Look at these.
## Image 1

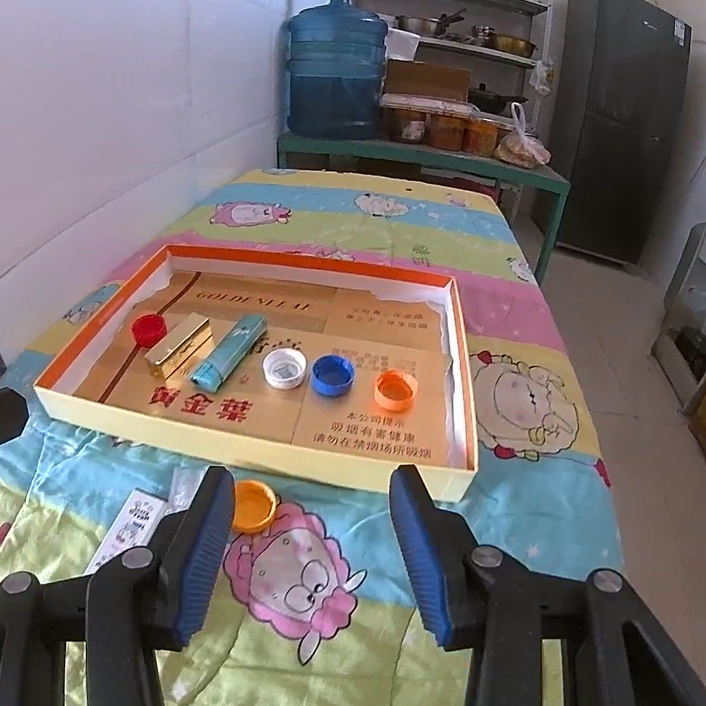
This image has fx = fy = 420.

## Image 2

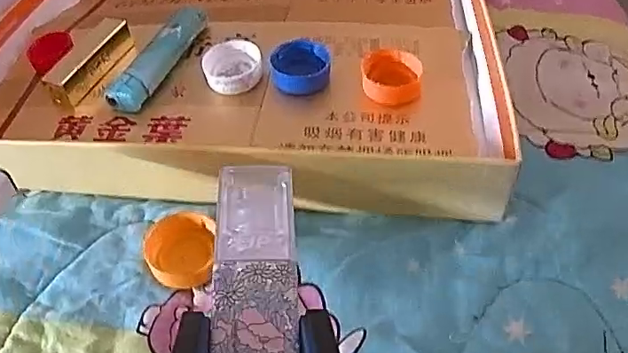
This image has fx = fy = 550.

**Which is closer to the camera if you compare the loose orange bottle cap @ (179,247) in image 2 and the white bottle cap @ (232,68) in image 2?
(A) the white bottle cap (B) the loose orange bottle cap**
(B) the loose orange bottle cap

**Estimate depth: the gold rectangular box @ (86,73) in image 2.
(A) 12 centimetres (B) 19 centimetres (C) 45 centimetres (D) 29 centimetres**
(D) 29 centimetres

